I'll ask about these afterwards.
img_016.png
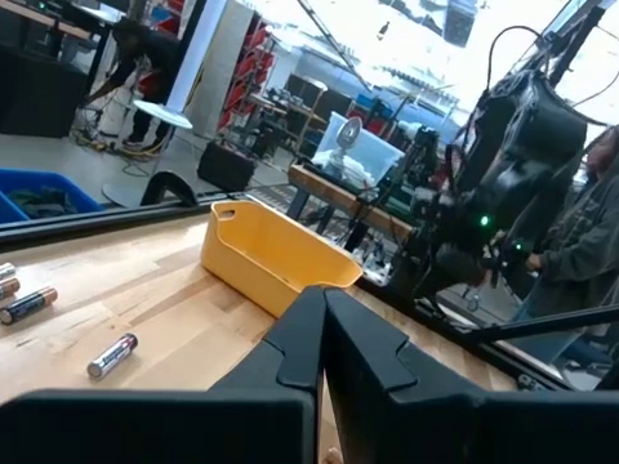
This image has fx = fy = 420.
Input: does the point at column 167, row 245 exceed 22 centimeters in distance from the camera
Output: Yes.
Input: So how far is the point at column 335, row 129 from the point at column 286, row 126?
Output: Approximately 286.8 centimeters.
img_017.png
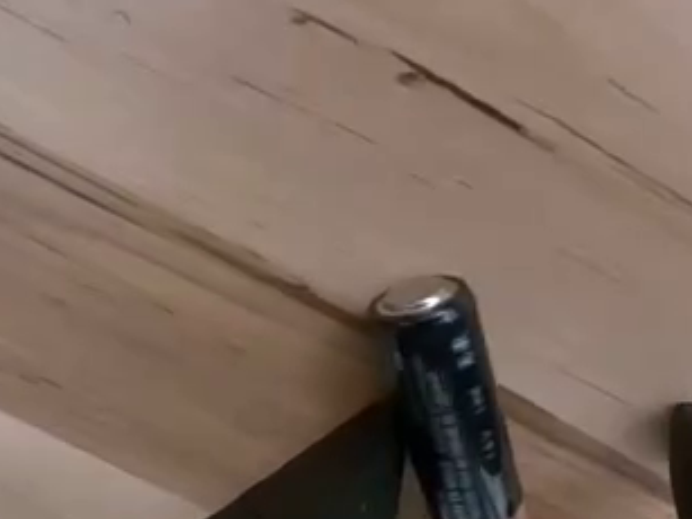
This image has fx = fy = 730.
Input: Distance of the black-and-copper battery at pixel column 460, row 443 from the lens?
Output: Approximately 9.1 centimeters.
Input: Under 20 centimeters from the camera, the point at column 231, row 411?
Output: Yes.
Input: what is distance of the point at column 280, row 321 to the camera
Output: Approximately 9.7 centimeters.
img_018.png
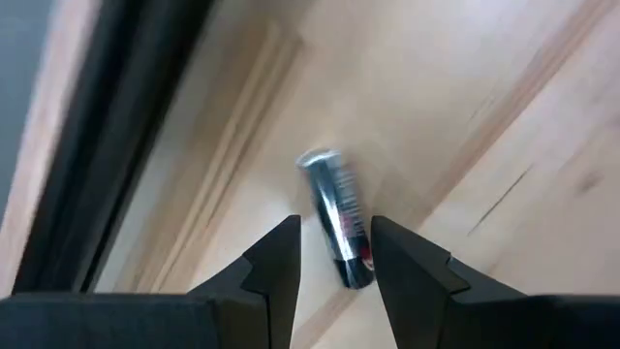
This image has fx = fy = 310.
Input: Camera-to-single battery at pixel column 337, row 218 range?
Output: Approximately 10.2 centimeters.
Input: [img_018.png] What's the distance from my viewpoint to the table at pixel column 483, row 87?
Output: Approximately 8.9 centimeters.
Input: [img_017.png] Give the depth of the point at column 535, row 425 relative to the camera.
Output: Approximately 9.8 centimeters.
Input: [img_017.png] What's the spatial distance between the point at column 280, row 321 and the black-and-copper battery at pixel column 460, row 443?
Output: Approximately 2.8 centimeters.
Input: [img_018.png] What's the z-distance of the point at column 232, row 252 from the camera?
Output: Approximately 11.8 centimeters.
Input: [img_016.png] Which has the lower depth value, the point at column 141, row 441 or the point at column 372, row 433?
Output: The point at column 141, row 441.
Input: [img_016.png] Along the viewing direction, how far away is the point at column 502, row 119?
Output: Approximately 70.3 centimeters.
